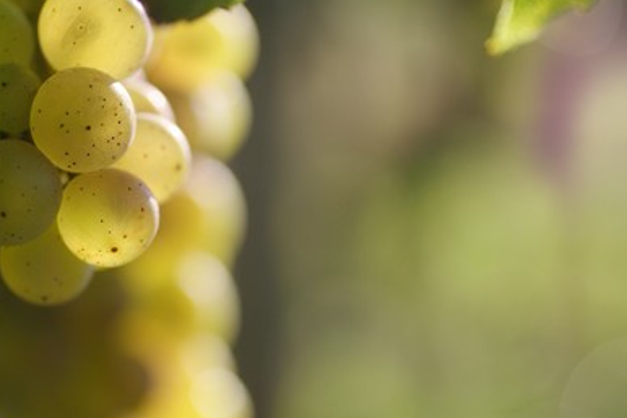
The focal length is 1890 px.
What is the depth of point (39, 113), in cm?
23.1
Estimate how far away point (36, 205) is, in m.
0.23
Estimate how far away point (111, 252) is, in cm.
23.3
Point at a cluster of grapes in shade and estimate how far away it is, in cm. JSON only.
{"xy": [69, 83], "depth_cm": 23.0}
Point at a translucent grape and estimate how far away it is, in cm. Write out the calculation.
Pixel: (95, 26)
Opposite edges: (41, 10), (150, 43)
Apparent size = √((150 − 41)² + (43 − 10)²) = 114 px
Physical size ≈ 1.4 cm
Depth = focal length × physical size ÷ apparent size = 1890 × 1.4 ÷ 114 = 23.2 cm
